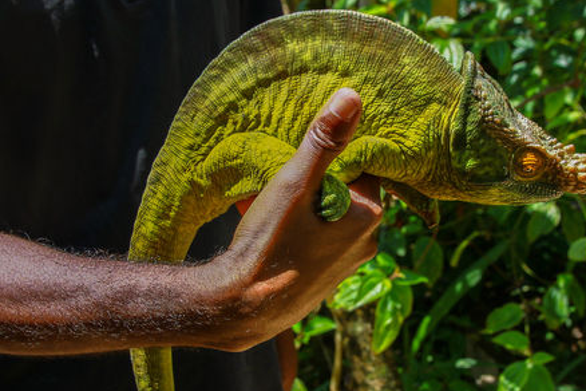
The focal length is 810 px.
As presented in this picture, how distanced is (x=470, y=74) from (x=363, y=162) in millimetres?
231

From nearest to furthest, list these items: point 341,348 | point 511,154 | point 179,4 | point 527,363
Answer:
point 511,154 → point 179,4 → point 527,363 → point 341,348

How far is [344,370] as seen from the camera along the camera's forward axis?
3.76m

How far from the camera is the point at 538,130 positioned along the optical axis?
1352 mm

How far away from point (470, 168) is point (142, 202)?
539 mm

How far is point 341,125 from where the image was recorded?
1.03 metres

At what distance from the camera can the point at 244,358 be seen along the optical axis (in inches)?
67.5

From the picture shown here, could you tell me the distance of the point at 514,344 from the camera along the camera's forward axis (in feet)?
8.37

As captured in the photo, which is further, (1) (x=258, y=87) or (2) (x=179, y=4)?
(2) (x=179, y=4)

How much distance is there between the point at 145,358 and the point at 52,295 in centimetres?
37

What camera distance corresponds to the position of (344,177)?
4.20ft

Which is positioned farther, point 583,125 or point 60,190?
point 583,125

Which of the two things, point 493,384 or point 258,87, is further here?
point 493,384

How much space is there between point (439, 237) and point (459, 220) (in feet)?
0.93

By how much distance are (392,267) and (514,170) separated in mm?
1223

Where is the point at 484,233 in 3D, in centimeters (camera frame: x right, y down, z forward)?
(74, 15, 307)

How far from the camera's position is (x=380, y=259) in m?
2.50

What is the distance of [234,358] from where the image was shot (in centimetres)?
165

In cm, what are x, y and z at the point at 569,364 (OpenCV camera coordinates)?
(118, 73, 339)

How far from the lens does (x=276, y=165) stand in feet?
4.12

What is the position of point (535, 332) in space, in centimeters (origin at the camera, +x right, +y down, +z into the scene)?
(118, 67, 387)

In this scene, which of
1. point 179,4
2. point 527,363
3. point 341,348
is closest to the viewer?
point 179,4

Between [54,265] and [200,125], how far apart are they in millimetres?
382
